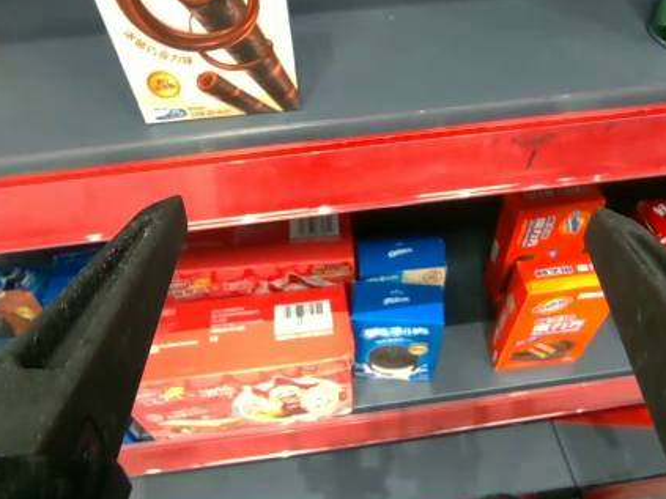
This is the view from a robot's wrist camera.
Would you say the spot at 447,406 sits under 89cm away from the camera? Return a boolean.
True

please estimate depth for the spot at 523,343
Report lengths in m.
Approx. 0.567m

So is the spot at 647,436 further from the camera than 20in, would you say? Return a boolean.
True

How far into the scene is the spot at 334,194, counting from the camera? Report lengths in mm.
Approx. 287mm

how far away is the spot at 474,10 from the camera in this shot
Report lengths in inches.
Approx. 13.6in

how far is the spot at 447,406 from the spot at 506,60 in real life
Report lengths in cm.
Approx. 43.1cm

